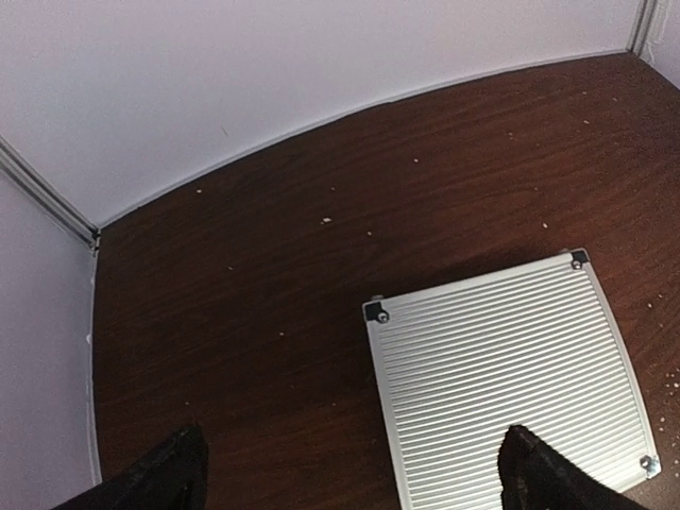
### How far does the case at pixel (x=510, y=372) lie from the point of view of this shot?
23.8 cm

### distance the point at (x=281, y=80) and the point at (x=106, y=492)
49.8 cm

### Tell me: the point at (x=281, y=80) or the point at (x=403, y=380), which is nearer the camera?
the point at (x=403, y=380)

### Which is the far one, the point at (x=511, y=96) or the point at (x=611, y=207)?
the point at (x=511, y=96)

### What distance separates the point at (x=611, y=207) from the case at pixel (x=510, y=372)?
27.4 cm

### which one is more distant the point at (x=466, y=364) or the point at (x=82, y=216)
the point at (x=82, y=216)

